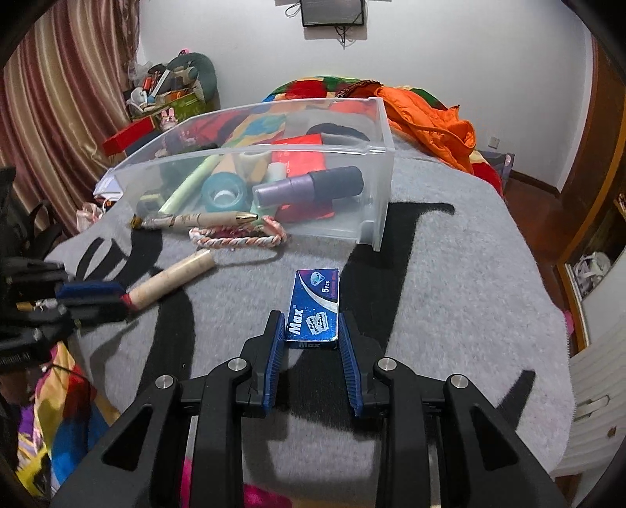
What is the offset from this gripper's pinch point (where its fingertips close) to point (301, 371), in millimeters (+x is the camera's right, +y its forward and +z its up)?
(-4, -18, -20)

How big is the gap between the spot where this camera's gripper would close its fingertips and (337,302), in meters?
0.020

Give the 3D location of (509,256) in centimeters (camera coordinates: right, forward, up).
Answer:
(17.1, 15.2, 0.3)

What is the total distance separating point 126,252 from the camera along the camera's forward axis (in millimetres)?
189

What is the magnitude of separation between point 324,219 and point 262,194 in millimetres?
46

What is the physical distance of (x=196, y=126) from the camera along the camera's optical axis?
27.9 centimetres

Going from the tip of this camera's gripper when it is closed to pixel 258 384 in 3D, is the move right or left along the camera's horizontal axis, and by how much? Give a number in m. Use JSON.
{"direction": "left", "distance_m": 0.017}

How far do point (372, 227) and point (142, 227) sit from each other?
224mm

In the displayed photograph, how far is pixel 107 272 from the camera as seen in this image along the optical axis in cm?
17.1

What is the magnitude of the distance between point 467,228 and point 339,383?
160 mm

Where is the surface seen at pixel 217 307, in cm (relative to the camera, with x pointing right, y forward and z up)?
(-5.7, 14.3, -3.0)

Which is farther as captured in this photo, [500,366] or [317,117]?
[317,117]

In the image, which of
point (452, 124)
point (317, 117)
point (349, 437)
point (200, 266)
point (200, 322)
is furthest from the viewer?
point (452, 124)

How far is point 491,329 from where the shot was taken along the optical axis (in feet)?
0.376

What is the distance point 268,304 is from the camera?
14.3 cm

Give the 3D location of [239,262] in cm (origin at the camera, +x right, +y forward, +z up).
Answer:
(-4.9, 16.9, -0.2)

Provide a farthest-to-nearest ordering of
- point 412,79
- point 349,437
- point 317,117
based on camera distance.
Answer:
1. point 412,79
2. point 317,117
3. point 349,437

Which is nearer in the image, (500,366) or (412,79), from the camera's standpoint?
(500,366)

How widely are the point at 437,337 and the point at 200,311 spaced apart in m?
0.145

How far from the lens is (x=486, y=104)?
1.098 metres

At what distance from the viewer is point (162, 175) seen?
0.163 m

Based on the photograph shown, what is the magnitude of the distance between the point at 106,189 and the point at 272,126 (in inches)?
34.71

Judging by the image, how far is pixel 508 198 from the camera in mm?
1247

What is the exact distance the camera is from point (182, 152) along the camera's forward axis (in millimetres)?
268

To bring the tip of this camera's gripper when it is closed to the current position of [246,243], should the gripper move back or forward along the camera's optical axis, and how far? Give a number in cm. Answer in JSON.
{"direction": "forward", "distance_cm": 3.9}

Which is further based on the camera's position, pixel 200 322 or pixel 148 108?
pixel 148 108

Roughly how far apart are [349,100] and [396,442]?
285 millimetres
